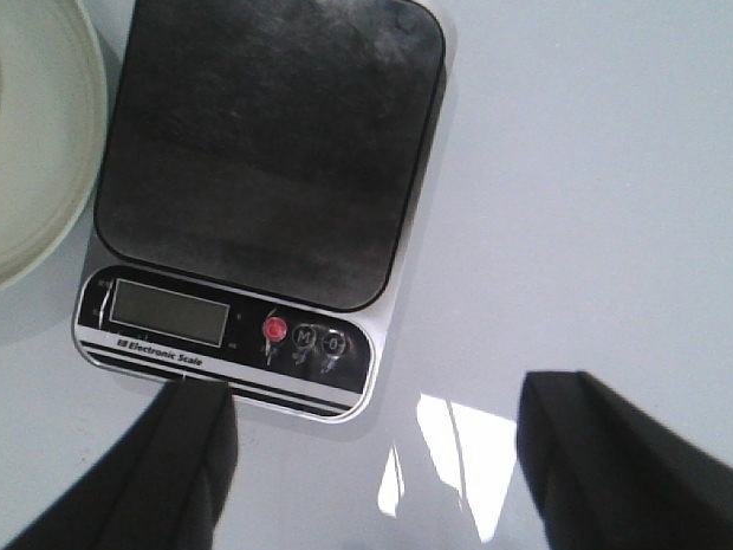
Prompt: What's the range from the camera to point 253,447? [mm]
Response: 307 mm

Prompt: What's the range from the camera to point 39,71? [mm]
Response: 286 mm

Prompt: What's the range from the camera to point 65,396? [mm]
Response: 305 mm

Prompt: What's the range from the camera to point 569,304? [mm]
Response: 302 mm

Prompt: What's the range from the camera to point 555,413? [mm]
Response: 100 mm

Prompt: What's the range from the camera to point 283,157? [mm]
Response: 259 mm

